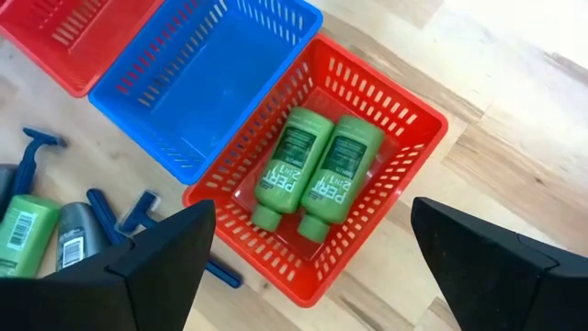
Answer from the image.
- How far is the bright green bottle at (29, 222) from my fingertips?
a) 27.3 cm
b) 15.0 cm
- a) 27.3 cm
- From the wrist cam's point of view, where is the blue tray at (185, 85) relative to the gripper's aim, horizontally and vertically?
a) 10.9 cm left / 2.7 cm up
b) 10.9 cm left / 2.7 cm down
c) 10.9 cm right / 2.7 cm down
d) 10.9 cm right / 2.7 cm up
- a) 10.9 cm left / 2.7 cm up
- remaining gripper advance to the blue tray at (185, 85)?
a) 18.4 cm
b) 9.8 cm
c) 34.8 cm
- a) 18.4 cm
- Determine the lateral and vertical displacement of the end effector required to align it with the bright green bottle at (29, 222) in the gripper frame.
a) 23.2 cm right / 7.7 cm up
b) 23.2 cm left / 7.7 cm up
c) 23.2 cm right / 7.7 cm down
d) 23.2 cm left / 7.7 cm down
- d) 23.2 cm left / 7.7 cm down
